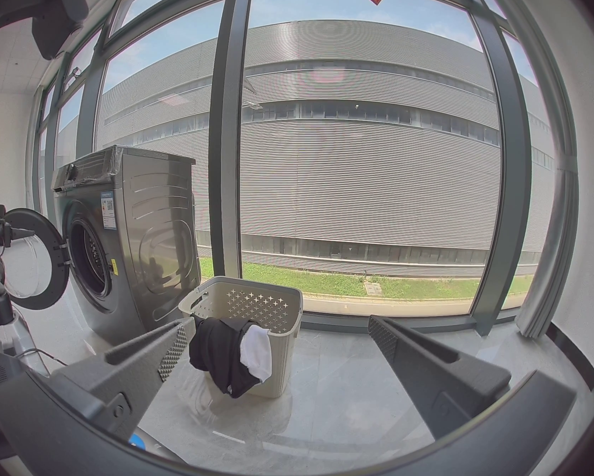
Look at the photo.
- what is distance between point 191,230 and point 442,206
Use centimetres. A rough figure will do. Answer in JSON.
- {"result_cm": 117}
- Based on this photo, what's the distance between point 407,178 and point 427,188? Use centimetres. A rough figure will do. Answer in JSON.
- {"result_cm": 11}
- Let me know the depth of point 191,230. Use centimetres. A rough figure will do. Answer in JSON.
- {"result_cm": 75}
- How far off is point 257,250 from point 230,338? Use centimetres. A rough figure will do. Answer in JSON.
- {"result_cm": 54}
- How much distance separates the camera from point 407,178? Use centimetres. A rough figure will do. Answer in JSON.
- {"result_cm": 74}
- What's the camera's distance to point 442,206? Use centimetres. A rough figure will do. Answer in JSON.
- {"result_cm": 75}
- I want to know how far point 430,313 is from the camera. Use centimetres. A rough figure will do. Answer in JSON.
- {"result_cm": 90}
